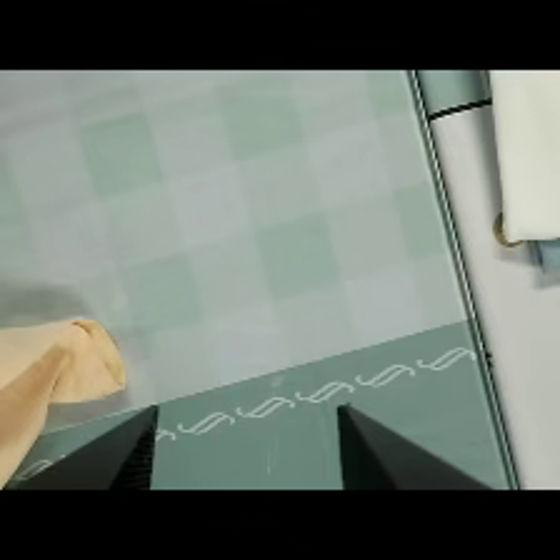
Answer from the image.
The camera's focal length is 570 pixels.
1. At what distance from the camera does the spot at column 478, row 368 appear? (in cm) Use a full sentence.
The spot at column 478, row 368 is at a depth of 33.2 cm.
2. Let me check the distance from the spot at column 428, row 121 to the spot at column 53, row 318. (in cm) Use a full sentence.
Between the spot at column 428, row 121 and the spot at column 53, row 318, the distance is 23.9 cm.
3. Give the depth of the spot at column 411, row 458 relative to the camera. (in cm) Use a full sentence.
Measured from the camera, the spot at column 411, row 458 is 15.0 cm away.
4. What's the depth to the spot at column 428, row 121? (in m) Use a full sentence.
From the lens, the spot at column 428, row 121 is about 0.320 m away.
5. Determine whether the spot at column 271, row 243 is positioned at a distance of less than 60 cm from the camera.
Yep.
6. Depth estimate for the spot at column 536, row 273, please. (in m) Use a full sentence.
The spot at column 536, row 273 has a depth from the camera of 0.325 m.
